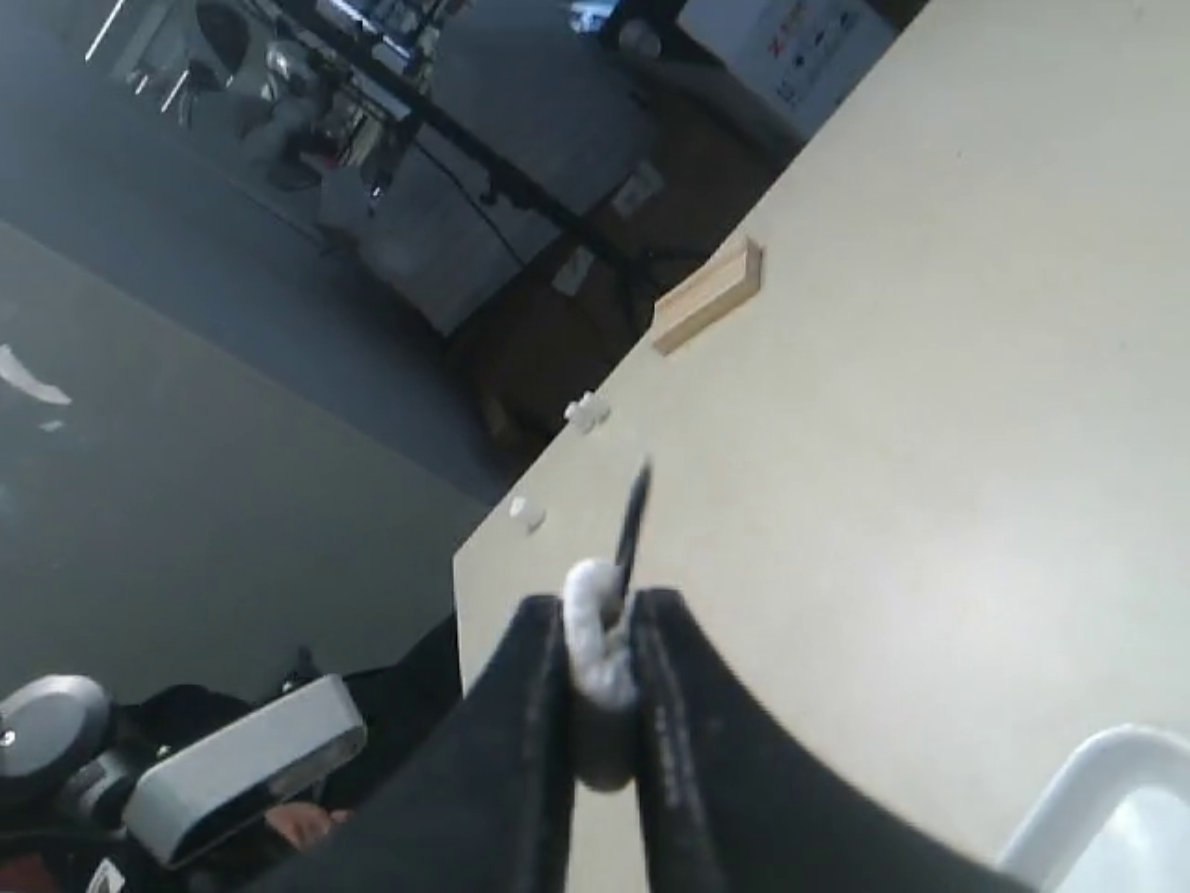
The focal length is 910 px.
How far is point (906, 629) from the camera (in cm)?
43.4
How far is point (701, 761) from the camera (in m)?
0.076
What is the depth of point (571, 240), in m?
1.711
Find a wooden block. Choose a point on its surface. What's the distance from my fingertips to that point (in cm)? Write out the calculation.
Where the fingertips would meet: at (605, 665), depth ~ 12.0 cm
Wooden block: at (729, 278), depth ~ 72.7 cm
Forward = object depth - fingertip depth = 72.7 - 12.0 = 60.7 cm
Right of the fingertips ~ 10.7 cm
Down from the fingertips ~ -13.7 cm
Straight-line distance = sqrt(forward**2 + right**2 + down**2) = sqrt(60.7**2 + 10.7**2 + (-13.7)**2) = 63.1 cm
